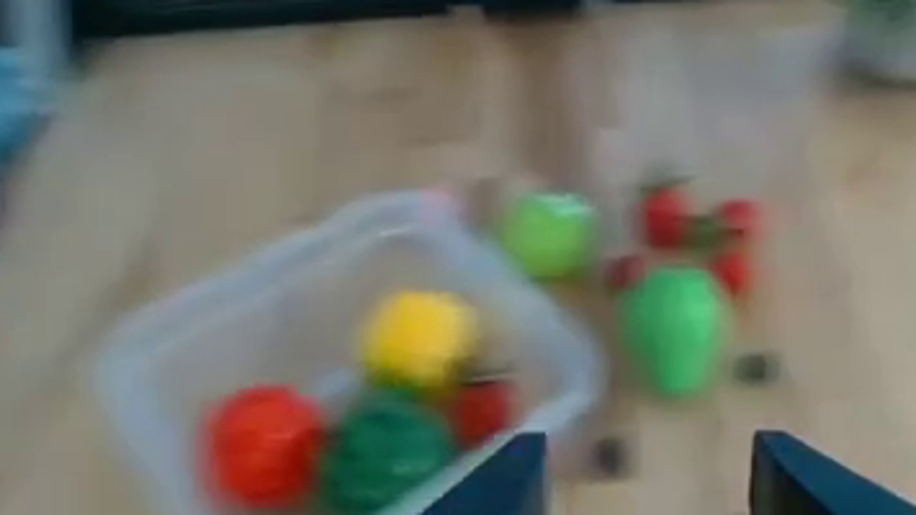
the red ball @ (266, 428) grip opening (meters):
0.05
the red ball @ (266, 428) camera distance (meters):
0.35
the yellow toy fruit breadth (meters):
0.05
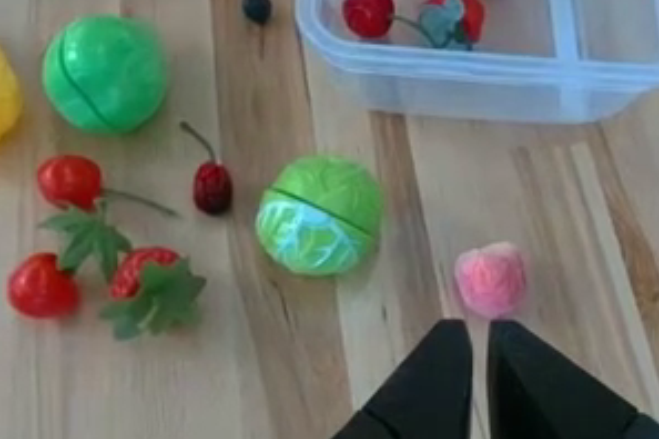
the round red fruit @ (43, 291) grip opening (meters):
0.02
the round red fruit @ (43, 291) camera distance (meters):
0.28
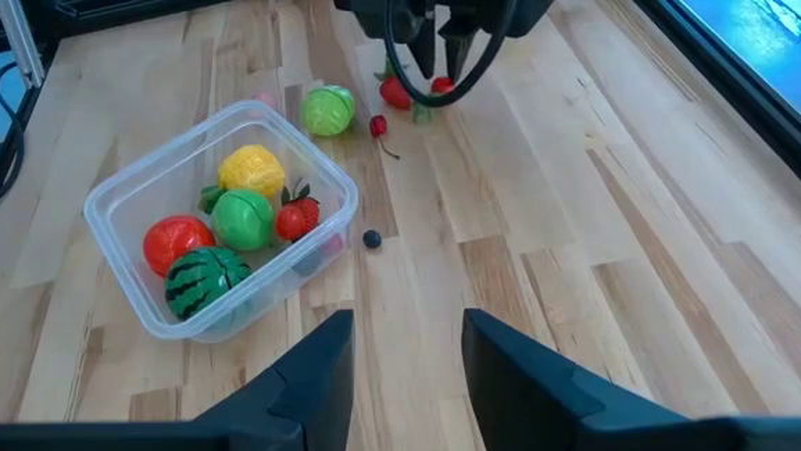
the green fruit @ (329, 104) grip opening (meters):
0.05
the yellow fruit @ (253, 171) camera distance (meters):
0.39
